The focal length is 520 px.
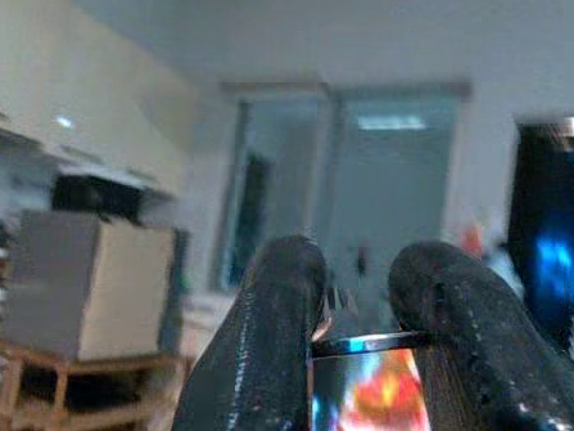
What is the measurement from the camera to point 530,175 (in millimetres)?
658

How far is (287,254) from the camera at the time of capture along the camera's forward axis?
0.278ft

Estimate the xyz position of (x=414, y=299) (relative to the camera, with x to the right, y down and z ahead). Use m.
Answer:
(0.021, 0.014, 0.086)

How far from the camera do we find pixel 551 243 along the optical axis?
622 mm

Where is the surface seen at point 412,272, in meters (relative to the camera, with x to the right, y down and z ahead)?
(0.021, 0.010, 0.087)

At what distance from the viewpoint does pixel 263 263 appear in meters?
0.08

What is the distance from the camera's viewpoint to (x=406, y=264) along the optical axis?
0.297ft

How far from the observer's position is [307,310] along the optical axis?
73 millimetres

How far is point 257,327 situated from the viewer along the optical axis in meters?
0.07

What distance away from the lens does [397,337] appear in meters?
0.08

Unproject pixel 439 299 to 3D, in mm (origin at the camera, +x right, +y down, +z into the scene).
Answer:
(23, 12, 76)

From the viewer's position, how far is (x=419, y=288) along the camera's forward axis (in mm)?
84
